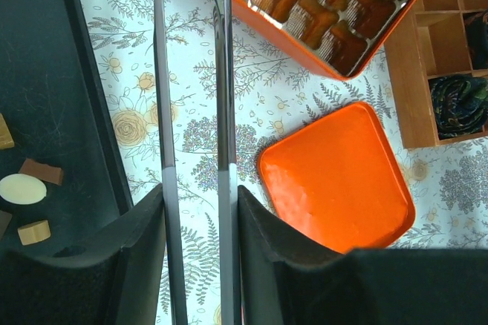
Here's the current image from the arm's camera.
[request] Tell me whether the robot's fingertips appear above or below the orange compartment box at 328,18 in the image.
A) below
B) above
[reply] A
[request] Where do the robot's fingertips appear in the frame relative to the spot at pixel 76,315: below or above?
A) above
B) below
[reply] A
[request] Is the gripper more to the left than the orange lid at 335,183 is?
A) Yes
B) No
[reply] A
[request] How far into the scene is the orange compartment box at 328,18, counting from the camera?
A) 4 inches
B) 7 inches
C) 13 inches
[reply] C
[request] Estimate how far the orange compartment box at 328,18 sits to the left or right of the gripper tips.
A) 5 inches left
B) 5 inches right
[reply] B
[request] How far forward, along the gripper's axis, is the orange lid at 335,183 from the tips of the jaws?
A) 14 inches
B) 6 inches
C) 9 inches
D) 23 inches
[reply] B
